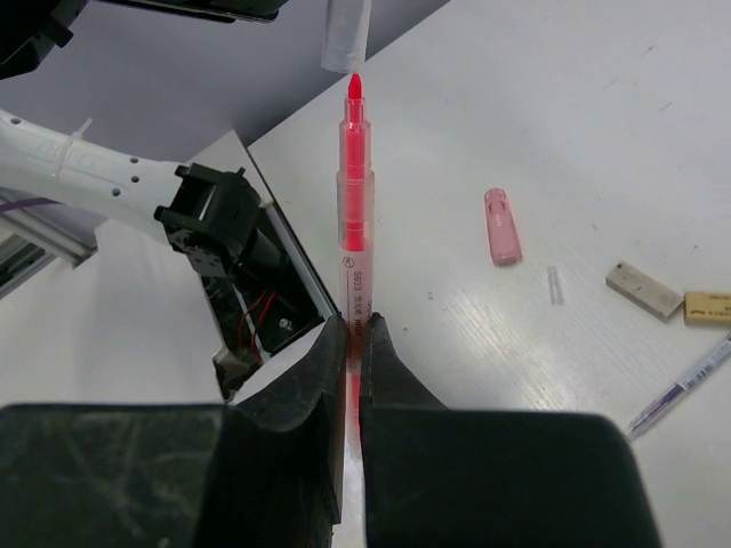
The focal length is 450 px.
nearer to lens (the arm mounts seen at (229, 227) / the slim grey pen seen at (680, 389)) - the slim grey pen
the grey-tan block seen at (643, 290) depth from viewpoint - 34.8cm
depth at the thin pink pen seen at (353, 217) - 12.0cm
